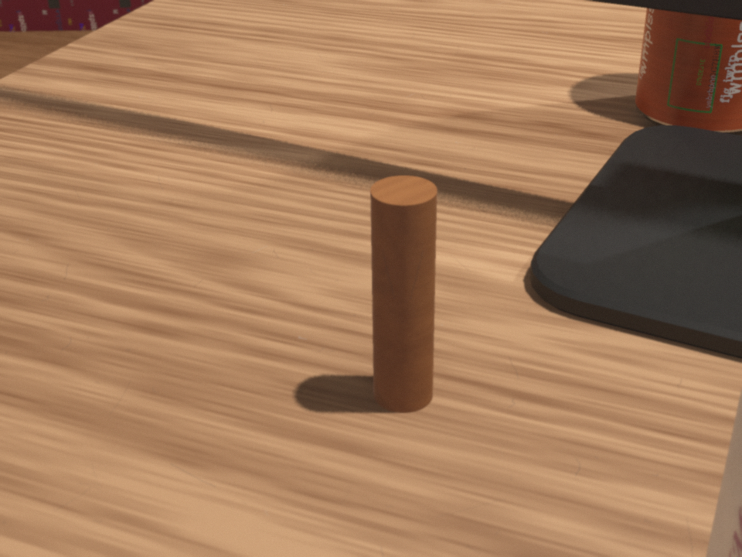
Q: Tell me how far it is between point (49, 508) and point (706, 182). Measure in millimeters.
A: 297 millimeters
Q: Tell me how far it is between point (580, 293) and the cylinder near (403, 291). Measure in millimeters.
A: 91 millimeters
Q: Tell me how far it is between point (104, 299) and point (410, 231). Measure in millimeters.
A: 147 millimeters
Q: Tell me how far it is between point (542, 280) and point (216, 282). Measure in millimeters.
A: 123 millimeters
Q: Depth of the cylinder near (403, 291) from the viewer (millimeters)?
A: 305 millimeters
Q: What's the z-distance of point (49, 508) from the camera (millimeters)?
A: 294 millimeters
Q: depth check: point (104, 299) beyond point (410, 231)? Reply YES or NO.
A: YES
